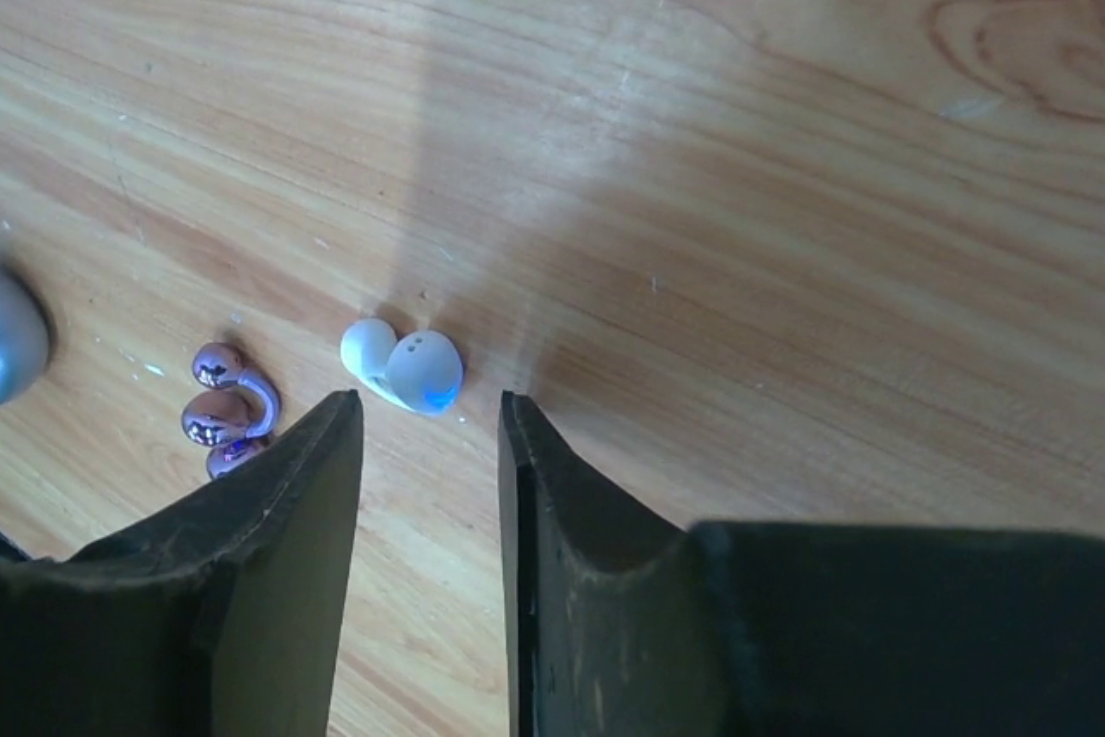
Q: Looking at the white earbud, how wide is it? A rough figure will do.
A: 15 mm
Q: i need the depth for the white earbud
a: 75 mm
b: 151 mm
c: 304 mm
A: b: 151 mm
